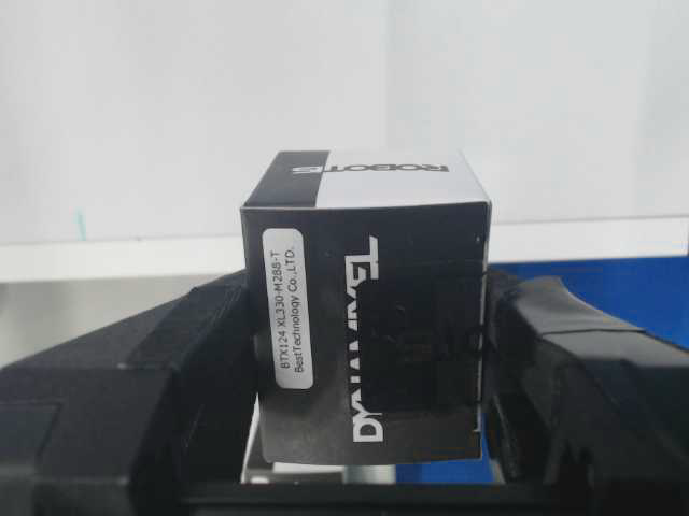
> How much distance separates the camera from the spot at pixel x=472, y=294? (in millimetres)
134 mm
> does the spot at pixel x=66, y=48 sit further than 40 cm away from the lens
no
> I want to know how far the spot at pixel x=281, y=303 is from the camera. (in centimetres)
14 cm
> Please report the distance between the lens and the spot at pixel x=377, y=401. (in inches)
6 in
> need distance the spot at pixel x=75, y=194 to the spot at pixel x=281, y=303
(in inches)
6 in
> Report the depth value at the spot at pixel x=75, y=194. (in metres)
0.27 m
